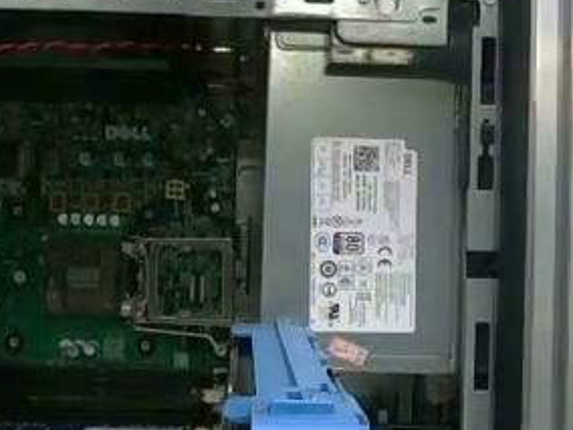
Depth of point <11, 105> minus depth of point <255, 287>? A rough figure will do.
3in
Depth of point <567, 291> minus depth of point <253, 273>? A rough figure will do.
5in
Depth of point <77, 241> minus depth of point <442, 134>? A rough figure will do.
5in
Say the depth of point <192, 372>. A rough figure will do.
18in
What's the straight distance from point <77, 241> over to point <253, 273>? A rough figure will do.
5in
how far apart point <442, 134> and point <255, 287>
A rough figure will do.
5in
